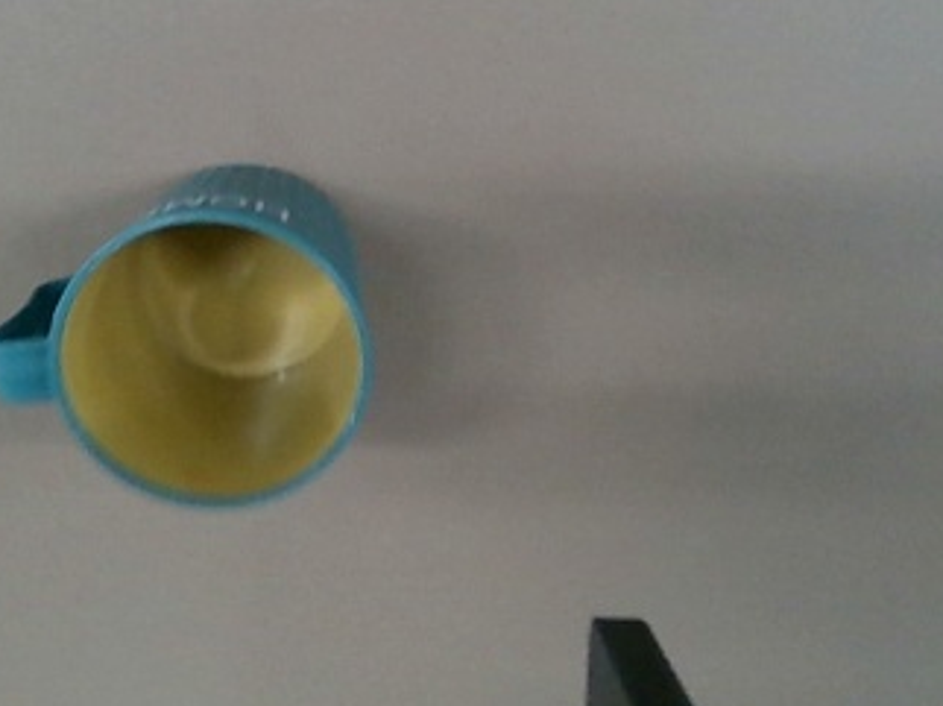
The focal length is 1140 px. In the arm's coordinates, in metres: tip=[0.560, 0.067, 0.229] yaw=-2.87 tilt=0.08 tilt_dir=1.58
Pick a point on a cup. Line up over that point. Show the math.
Cup: pixel (200, 355)
Where the gripper would land: (315, 279)
Error right in the picture ≈ -0.041 m
Error up in the picture ≈ -0.027 m
Picture right, in the arm's axes = (cos(yaw), sin(yaw)) = (cos(-2.87), sin(-2.87)) = (-0.963, -0.268)
Picture up, in the arm's axes = (-sin(yaw), cos(yaw)) = (0.268, -0.963)
Move = error right × picture right + error up × picture up = -0.041 × (-0.963, -0.268) + (-0.027) × (0.268, -0.963) = (0.032, 0.037) m
Goal = tip + move = (0.560, 0.067) + (0.032, 0.037) = (0.592, 0.104) m
Length of the move = √(0.032² + 0.037²) = 0.049 m
Lined up already (within 0.02 m)? 0.049 ≥ 0.02, so no
